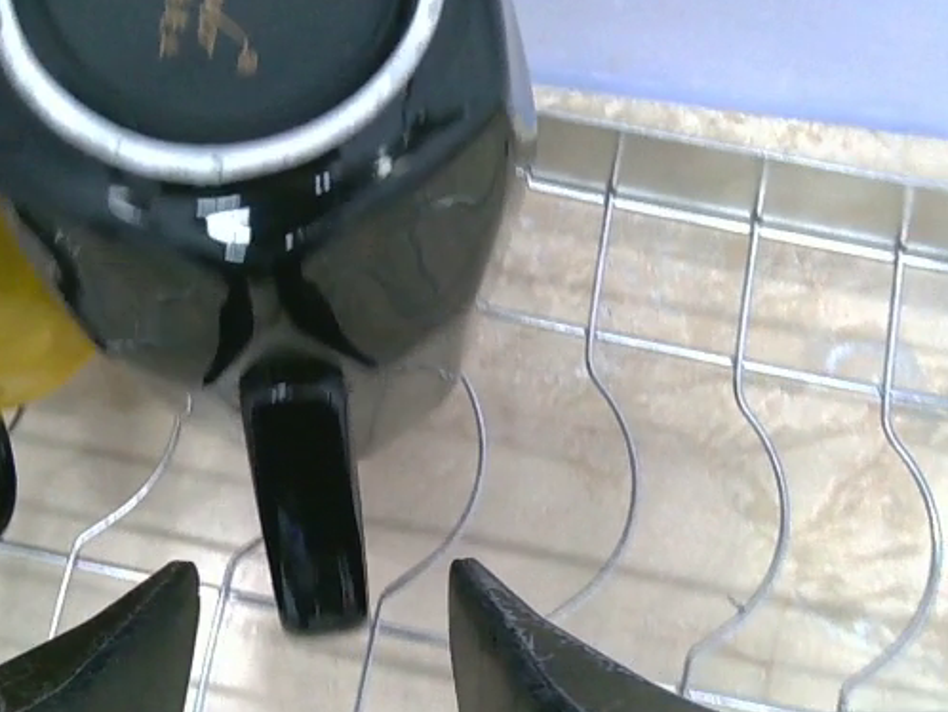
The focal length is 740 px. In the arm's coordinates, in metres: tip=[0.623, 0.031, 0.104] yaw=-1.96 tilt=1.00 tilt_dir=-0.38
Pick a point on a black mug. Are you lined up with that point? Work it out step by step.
Black mug: pixel (267, 179)
Where the gripper would land, going straight down: (322, 576)
Error right in the image: about 0.000 m
Error up in the image: about 0.038 m
Image right, in the arm's axes = (cos(yaw), sin(yaw)) = (cos(-1.96), sin(-1.96)) = (-0.379, -0.925)
Image up, in the arm's axes = (-sin(yaw), cos(yaw)) = (0.925, -0.379)
Move = error right * image right + error up * image up = 0.000 * (-0.379, -0.925) + 0.038 * (0.925, -0.379) = (0.035, -0.014) m
Target = tip + move = (0.623, 0.031) + (0.035, -0.014) = (0.658, 0.017) m
Length of the move = sqrt(0.035^2 + (-0.014)^2) = 0.038 m
Lined up (within 0.02 m)? 0.038 >= 0.02, so no
